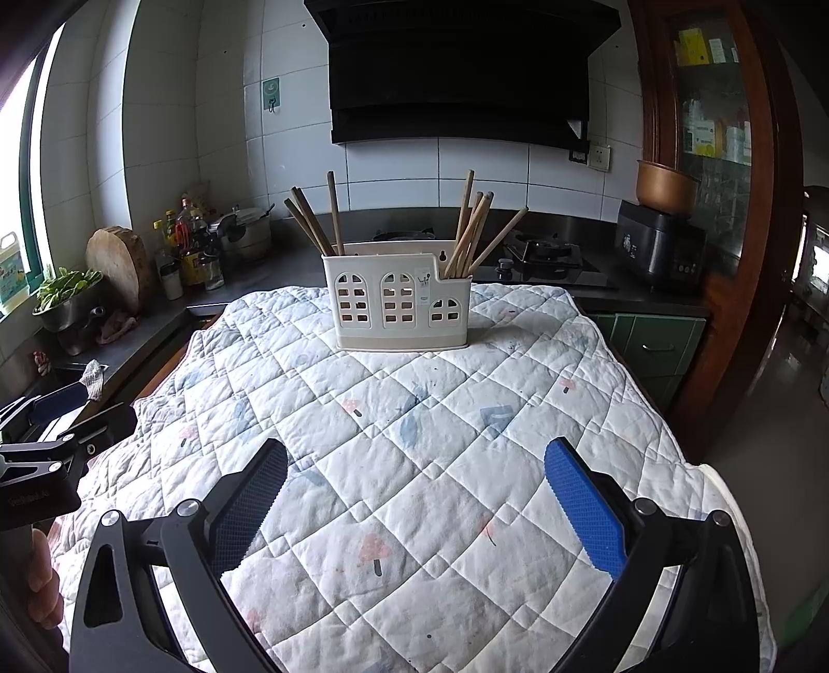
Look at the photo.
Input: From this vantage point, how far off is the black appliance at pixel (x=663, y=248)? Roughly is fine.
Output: 0.66 m
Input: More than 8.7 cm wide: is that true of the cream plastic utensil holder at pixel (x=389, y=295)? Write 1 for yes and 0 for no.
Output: 1
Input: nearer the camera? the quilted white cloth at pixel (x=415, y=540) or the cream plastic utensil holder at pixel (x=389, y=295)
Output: The quilted white cloth
